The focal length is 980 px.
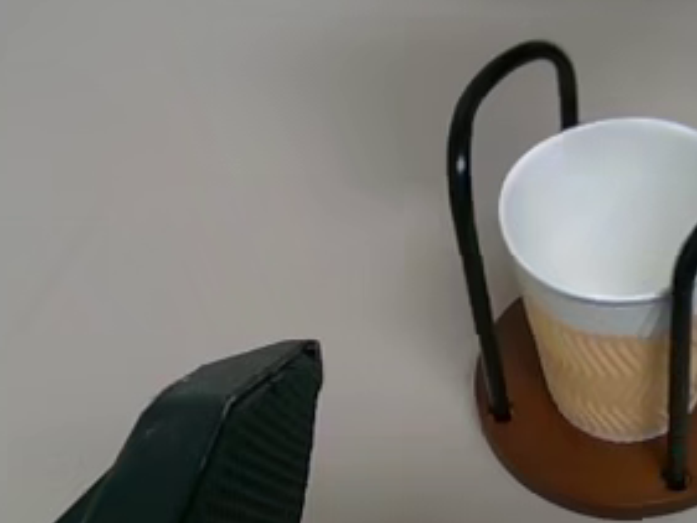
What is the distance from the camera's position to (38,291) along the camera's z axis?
0.43 meters

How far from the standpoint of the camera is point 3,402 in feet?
1.30

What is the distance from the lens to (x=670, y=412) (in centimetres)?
26.9

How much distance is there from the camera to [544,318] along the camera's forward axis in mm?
270

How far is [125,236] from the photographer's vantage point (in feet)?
1.45

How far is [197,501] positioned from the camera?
0.231 ft

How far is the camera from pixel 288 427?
0.310 feet

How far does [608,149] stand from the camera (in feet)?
0.92

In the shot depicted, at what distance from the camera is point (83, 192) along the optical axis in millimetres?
465
